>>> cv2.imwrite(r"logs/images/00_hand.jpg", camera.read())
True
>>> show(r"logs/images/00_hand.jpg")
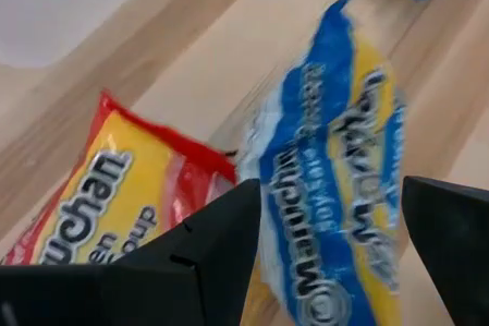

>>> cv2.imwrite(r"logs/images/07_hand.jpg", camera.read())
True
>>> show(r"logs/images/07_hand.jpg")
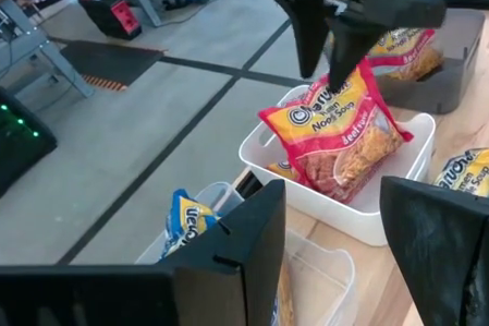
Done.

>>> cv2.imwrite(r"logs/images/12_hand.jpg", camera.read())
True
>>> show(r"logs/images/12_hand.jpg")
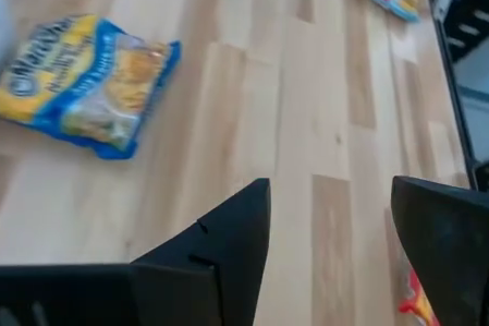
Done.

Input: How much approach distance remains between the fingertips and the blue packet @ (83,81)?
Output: 20.3 cm
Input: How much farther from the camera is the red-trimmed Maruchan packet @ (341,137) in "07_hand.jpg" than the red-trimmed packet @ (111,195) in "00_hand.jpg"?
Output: 23.7 cm
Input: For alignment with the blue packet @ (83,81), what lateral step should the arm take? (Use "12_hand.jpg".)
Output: left by 19.7 cm
